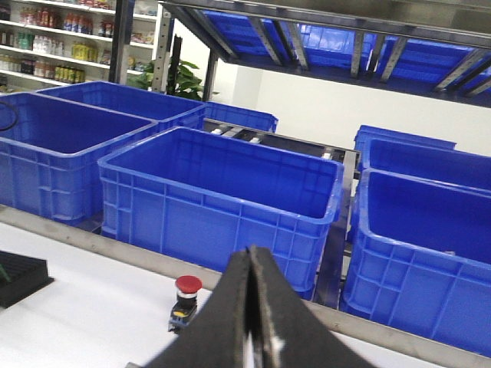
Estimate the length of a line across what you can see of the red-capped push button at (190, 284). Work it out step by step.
Real size ≈ 3.7 cm
Edge pixels: (176, 284), (202, 284)
Size in the image = 202 - 176 = 26 px
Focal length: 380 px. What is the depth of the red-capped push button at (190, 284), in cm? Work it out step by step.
Depth = focal length × real size / size in the image = 380 × 3.7 / 26 = 54.1 cm
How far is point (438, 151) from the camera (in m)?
1.08
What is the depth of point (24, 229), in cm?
76.2
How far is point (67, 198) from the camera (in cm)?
72.5
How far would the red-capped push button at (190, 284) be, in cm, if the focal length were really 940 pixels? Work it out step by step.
Depth = focal length × real size / size in the image = 940 × 3.7 / 26 = 133.8 cm
